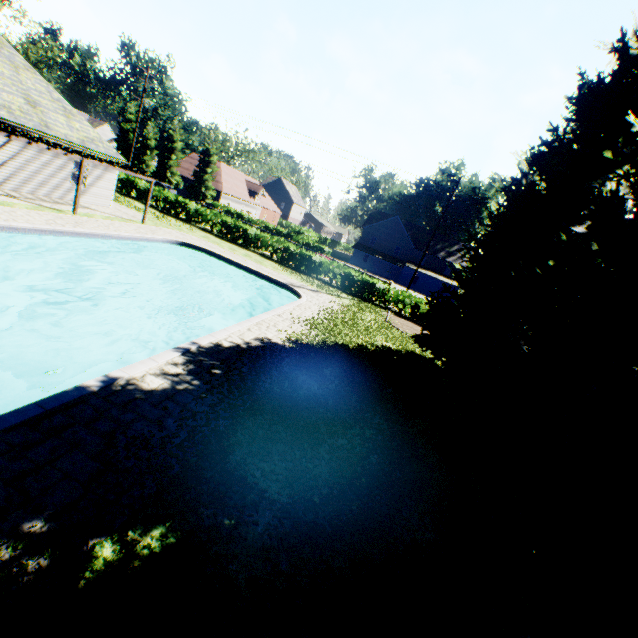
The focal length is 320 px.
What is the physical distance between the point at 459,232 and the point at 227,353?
240 ft

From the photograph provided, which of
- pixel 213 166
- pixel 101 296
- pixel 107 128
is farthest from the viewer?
pixel 107 128

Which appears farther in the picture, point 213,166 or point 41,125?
point 213,166

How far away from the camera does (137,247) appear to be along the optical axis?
18641mm

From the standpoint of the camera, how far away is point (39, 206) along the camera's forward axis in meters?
16.3

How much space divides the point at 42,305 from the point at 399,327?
19085mm

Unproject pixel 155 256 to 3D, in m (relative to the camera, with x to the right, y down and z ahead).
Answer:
(-10.43, -3.96, 20.28)

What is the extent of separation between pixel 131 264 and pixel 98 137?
9340 mm

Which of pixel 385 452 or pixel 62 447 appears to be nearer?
pixel 62 447

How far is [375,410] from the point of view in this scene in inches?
376

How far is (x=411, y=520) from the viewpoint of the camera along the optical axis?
6.00 m

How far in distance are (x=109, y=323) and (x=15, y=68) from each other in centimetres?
1623

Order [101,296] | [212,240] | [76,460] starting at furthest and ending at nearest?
[212,240] → [101,296] → [76,460]

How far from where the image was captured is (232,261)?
2200 centimetres

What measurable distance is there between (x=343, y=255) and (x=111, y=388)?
231 ft

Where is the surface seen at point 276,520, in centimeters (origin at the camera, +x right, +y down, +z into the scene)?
(-66, 314, 496)

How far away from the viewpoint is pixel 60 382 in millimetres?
8992

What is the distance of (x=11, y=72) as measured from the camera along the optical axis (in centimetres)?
1689

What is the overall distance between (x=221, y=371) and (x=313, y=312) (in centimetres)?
934

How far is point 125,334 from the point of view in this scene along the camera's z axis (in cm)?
1295

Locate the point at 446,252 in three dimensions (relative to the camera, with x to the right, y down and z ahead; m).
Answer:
(23.98, -12.51, 60.19)

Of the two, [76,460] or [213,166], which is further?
[213,166]

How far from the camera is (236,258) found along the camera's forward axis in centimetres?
2311
